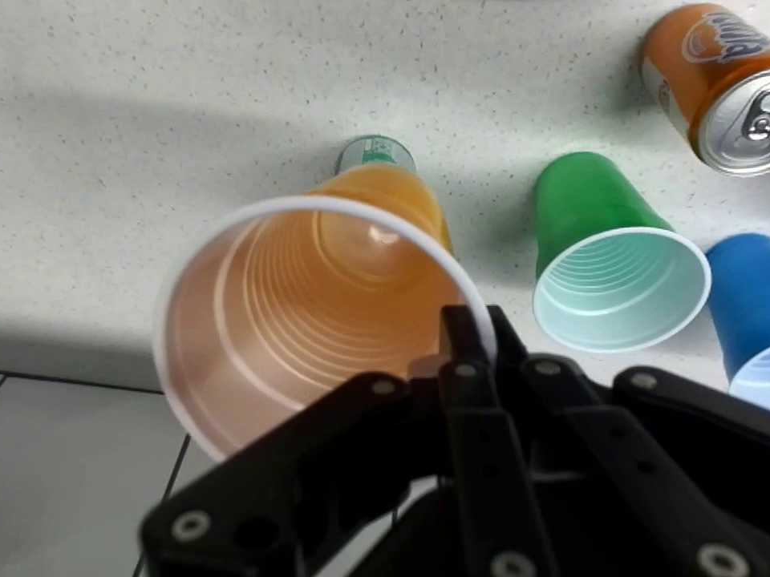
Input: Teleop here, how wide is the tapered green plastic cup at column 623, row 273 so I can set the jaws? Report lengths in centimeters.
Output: About 11 centimeters across.
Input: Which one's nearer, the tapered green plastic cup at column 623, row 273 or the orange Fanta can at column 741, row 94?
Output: That would be the orange Fanta can.
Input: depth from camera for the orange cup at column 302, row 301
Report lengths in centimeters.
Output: 21 centimeters.
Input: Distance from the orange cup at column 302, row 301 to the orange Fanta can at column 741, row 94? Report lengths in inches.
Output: They're about 9 inches apart.
